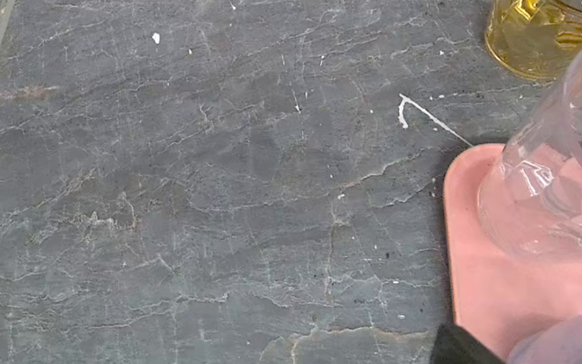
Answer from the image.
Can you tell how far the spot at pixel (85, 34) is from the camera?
approx. 38.3 cm

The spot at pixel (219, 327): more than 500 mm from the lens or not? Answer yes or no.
no

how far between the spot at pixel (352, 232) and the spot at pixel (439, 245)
approx. 5.4 cm

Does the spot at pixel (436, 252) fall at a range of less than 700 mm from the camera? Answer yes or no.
yes

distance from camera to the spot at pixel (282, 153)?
approx. 35.8 cm

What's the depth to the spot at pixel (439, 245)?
approx. 34.5 cm

